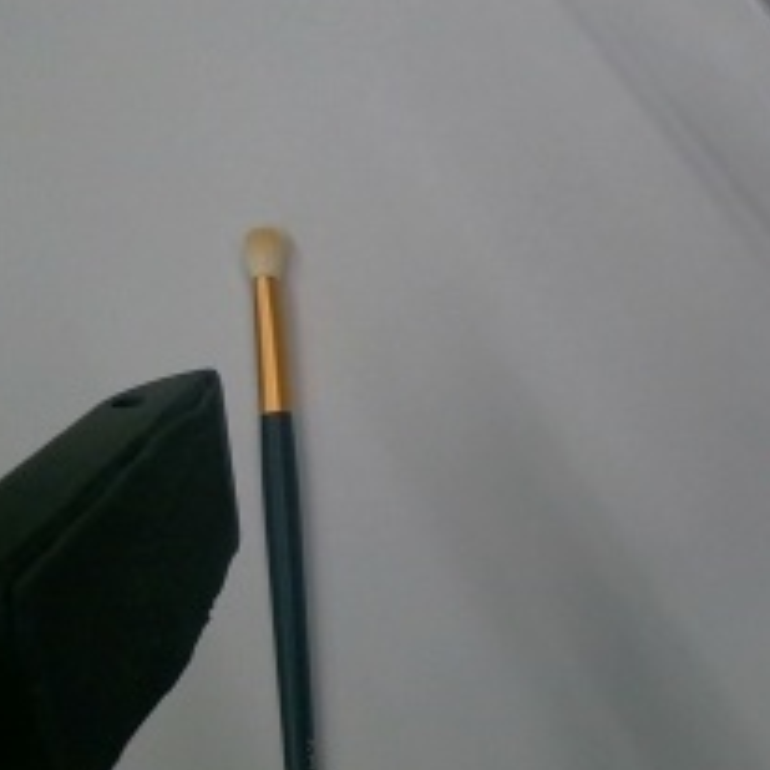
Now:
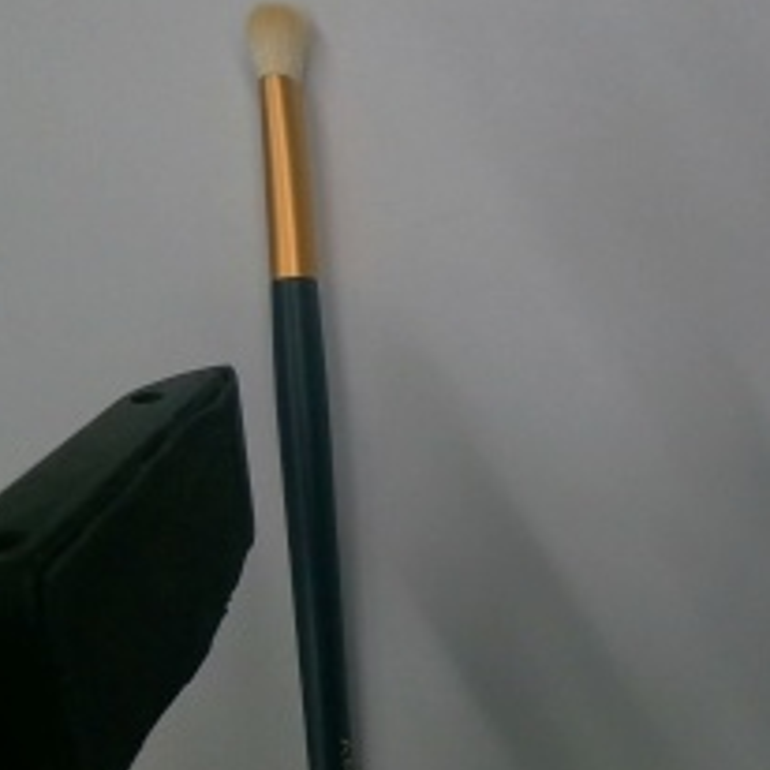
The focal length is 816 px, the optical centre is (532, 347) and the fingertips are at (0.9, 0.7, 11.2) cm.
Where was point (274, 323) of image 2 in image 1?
[261, 444]
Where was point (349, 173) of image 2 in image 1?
[316, 341]
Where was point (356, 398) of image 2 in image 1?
[326, 498]
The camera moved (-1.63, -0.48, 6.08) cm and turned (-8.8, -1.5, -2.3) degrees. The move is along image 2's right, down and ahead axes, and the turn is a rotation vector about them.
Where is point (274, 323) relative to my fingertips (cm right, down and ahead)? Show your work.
Match in image 1: (261, 444)
Lens distortion: small, but the point shifts too little to triangulate reliably
Estimated depth ≈ 13.4 cm
Right of the camera = (x - centre x) × depth / focal length = (274 - 532) × 13.4 / 816 = -4.2 cm
Down from the camera = (y - centre y) × depth / focal length = (323 - 347) × 13.4 / 816 = -0.4 cm
Offset = (right, down, depth) - fingertips = (-4.2, -0.4, 13.4) - (0.9, 0.7, 11.2) = (-5.1, -1.1, 2.2) cm
Between the fingers? no
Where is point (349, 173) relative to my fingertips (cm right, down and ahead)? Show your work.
Match in image 1: (316, 341)
Lens distortion: small
Corrected for the turn = (316, 341) rotated by (8.8, 1.5, 2.3) degrees = (339, 207)
Disparity in y = 207 - 173 = 34 px
Pixels from centre = 207 - 347 = -140 px
Depth = (focal length × move down - pixels from centre × move ahead) / disparity = (816 × (-0.48) - (-140) × 6.08) / 34 = (-391.68 - (-851.2)) / 34 = 459.52 / 34 = 13.5 cm
Right of the camera = (x - centre x) × depth / focal length = (349 - 532) × 13.5 / 816 = -3.0 cm
Down from the camera = (y - centre y) × depth / focal length = (173 - 347) × 13.5 / 816 = -2.9 cm
Offset = (right, down, depth) - fingertips = (-3.0, -2.9, 13.5) - (0.9, 0.7, 11.2) = (-3.9, -3.6, 2.3) cm
Between the fingers? no
